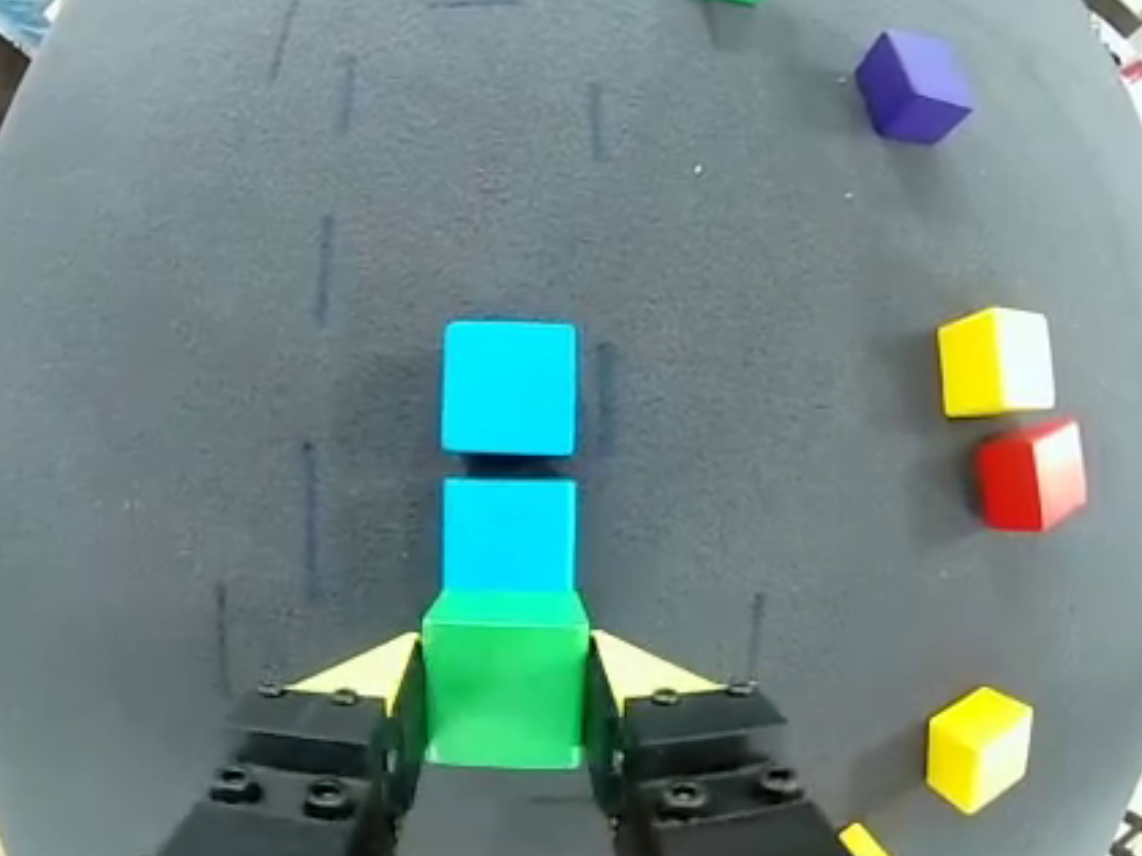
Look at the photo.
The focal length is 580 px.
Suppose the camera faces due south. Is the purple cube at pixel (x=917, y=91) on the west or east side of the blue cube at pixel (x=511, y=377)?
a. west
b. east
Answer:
a
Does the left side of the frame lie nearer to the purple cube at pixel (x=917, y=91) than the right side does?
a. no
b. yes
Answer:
a
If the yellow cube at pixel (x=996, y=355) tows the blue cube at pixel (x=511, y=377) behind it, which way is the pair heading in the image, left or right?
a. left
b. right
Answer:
b
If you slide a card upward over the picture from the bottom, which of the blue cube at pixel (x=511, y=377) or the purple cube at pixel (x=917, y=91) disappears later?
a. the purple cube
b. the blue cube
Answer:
a
